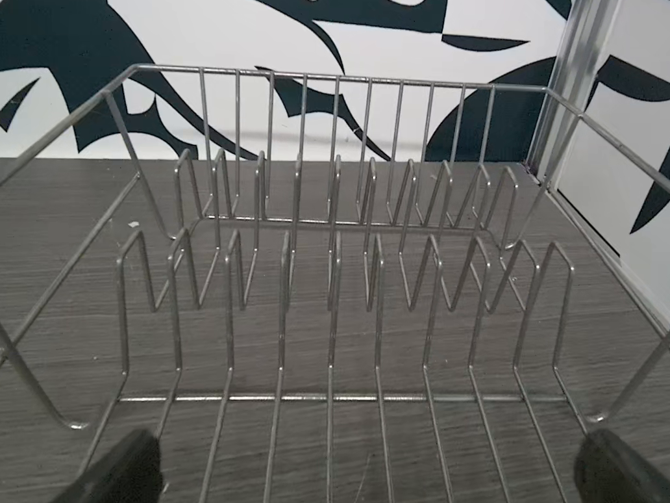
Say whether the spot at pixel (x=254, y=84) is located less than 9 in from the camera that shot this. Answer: no
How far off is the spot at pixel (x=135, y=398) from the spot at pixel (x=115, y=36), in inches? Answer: 13.1 in
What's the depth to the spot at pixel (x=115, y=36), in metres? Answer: 0.423 m
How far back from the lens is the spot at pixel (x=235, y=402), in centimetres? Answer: 24.9 cm
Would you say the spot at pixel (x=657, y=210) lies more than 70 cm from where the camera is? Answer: no
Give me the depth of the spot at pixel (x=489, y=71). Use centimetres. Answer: 46.9 cm
